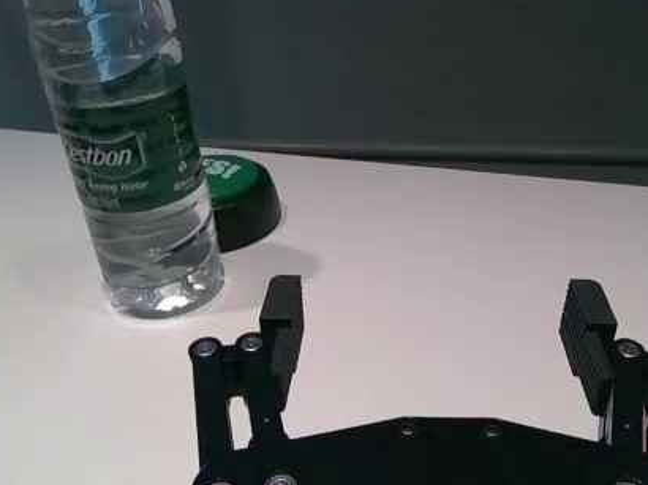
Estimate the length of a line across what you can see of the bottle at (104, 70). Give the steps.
Real span ~ 6.0 cm
Opposite edges: (43, 84), (180, 55)
Apparent span = sqrt((180 - 43)**2 + (84 - 55)**2) = 140 px
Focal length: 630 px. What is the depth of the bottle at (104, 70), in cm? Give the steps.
Depth = focal length * real span / apparent span = 630 * 6.0 / 140 = 27.0 cm
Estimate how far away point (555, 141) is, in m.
0.850
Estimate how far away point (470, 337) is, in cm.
31.7
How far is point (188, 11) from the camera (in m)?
0.886
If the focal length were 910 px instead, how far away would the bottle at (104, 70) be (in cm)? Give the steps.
Depth = focal length * real span / apparent span = 910 * 6.0 / 140 = 39.0 cm
